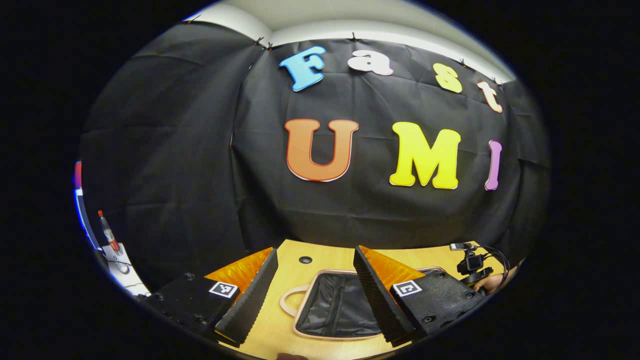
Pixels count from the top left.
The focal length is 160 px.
Q: From this vantage point, how far off is pixel (202, 160)?
Options: 29.3 in | 12.6 in | 44.7 in | 19.2 in
A: 19.2 in
Q: Is the camera closer to pixel (284, 204) than to pixel (250, 279)?
Options: Yes | No
A: No
Q: From the camera, how far is pixel (358, 124)?
Options: 12.7 in | 22.6 in
A: 22.6 in
